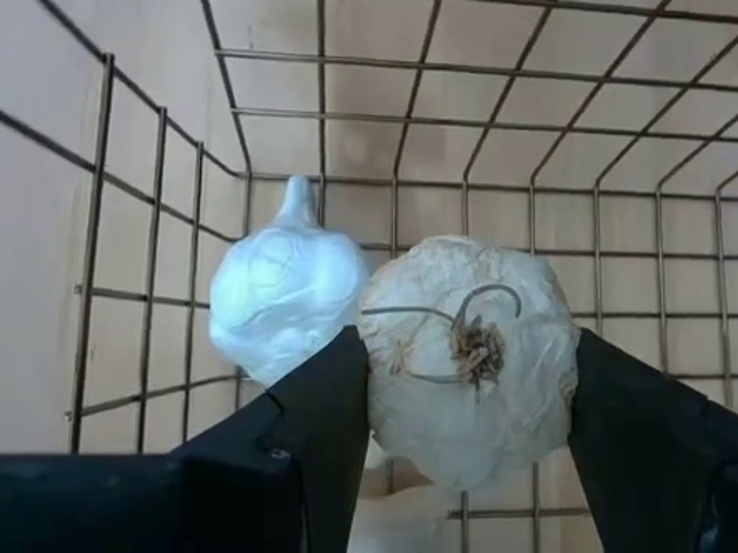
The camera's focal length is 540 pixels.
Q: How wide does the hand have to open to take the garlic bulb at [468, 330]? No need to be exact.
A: Around 3 cm.
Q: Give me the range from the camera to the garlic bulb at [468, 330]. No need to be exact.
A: Around 9 cm.
